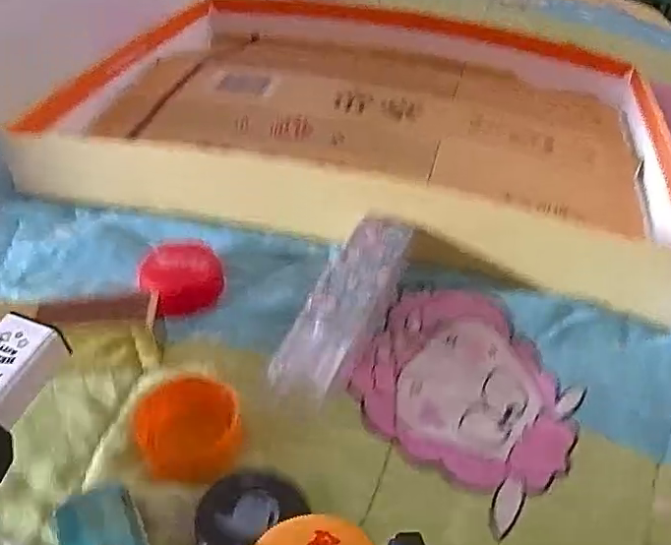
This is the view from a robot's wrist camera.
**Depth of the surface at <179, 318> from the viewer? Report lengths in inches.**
It's roughly 8 inches from the lens.

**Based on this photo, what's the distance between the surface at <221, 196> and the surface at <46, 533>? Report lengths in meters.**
Looks like 0.14 meters.

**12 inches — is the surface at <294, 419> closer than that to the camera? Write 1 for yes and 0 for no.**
1

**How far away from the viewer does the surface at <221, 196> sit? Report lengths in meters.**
Maybe 0.23 meters.

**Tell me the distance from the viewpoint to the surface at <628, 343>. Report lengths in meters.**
The camera is 0.20 meters from the surface at <628, 343>.

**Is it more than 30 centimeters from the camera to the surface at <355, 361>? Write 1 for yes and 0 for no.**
0

